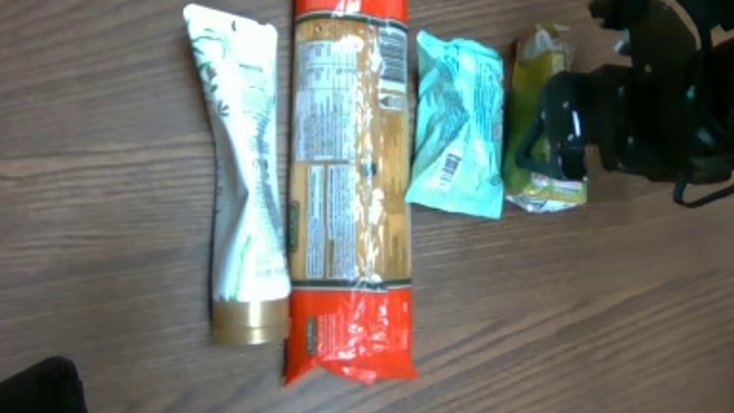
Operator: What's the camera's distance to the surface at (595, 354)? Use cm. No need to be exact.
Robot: ~49 cm.
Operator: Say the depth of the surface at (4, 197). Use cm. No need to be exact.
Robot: ~39 cm.
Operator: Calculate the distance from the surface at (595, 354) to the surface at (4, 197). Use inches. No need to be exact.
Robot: ~17 in.
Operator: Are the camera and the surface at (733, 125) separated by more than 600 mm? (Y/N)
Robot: N.
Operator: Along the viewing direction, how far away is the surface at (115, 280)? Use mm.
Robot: ~406 mm.
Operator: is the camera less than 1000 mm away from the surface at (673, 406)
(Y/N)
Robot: Y.
